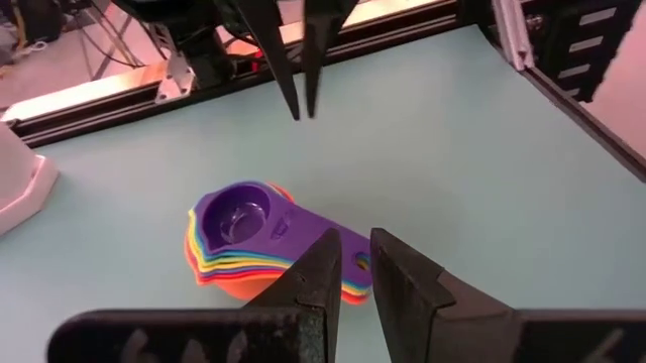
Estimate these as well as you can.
camera depth of the point at [80, 192]: 38.3 cm
the point at [392, 177] depth from viewpoint: 30.3 cm
sensor-to-point at [260, 161] distance: 35.3 cm
